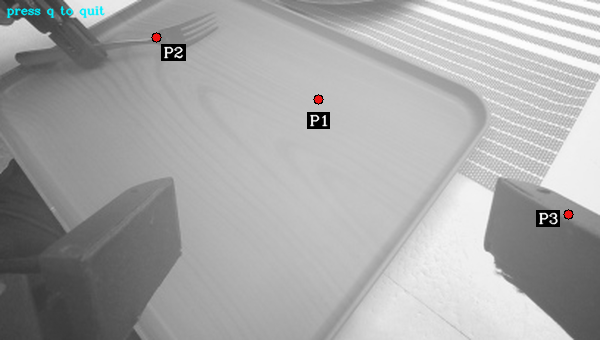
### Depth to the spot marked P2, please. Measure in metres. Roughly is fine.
about 0.32 meters

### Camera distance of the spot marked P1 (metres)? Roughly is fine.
about 0.26 meters

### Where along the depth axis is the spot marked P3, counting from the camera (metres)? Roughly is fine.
about 0.07 meters

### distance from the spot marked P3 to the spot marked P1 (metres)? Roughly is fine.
about 0.21 meters

